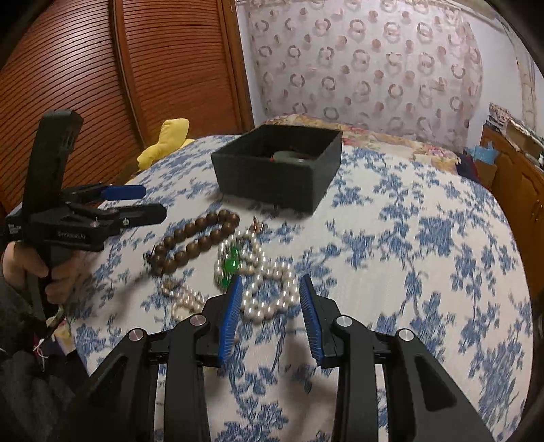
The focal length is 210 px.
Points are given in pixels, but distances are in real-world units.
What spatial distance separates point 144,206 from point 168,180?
0.213 meters

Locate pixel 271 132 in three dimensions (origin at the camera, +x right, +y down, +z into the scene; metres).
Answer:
(0.001, -0.154, 0.308)

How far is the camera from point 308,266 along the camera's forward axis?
6.82 inches

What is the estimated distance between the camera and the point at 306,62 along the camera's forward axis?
60.59 inches

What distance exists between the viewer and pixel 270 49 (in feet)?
5.139

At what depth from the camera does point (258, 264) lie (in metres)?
0.170

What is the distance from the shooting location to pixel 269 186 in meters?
0.221

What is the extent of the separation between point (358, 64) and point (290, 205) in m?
2.003

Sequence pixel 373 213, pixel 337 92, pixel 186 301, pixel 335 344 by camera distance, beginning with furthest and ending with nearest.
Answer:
1. pixel 337 92
2. pixel 373 213
3. pixel 186 301
4. pixel 335 344

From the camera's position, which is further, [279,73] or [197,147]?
[279,73]

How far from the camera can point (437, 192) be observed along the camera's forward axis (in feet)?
0.742

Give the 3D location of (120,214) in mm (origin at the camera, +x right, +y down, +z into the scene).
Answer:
(-116, -12, 131)

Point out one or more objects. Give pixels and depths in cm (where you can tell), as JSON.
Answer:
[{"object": "ribbed wooden door", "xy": [101, 68]}, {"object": "black open box", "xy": [279, 173], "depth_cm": 20.3}, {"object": "pearl necklace", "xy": [268, 289]}, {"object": "brown wooden bead bracelet", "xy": [193, 245]}]

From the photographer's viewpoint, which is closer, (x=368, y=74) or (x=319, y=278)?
(x=319, y=278)

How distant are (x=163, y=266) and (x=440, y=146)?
2262mm

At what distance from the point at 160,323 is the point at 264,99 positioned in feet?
7.969

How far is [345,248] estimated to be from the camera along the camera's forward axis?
181 millimetres

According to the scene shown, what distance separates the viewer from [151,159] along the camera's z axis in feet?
1.915
